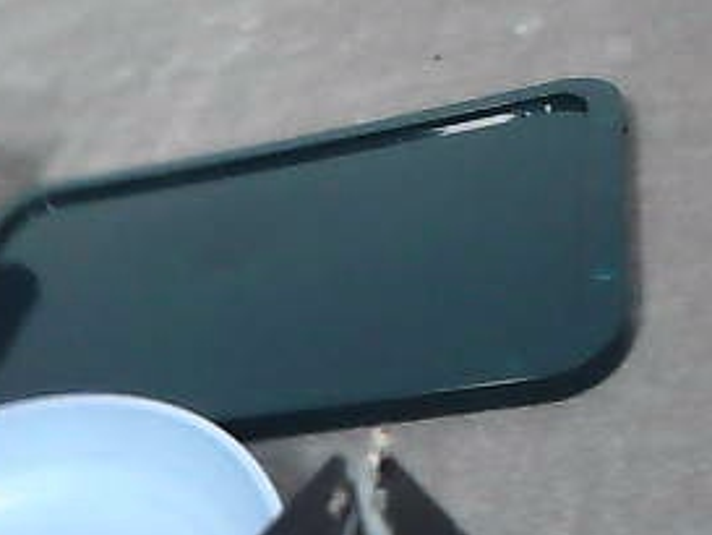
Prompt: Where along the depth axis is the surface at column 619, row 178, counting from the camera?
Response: Measured from the camera, the surface at column 619, row 178 is 37 centimeters away.

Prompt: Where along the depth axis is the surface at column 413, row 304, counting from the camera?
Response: Measured from the camera, the surface at column 413, row 304 is 36 centimeters away.

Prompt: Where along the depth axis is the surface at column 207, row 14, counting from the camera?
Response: Measured from the camera, the surface at column 207, row 14 is 63 centimeters away.

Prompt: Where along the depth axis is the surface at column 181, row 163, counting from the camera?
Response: Measured from the camera, the surface at column 181, row 163 is 49 centimeters away.

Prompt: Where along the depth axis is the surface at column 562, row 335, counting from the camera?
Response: Measured from the camera, the surface at column 562, row 335 is 33 centimeters away.

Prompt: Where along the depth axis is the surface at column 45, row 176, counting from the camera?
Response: Measured from the camera, the surface at column 45, row 176 is 53 centimeters away.

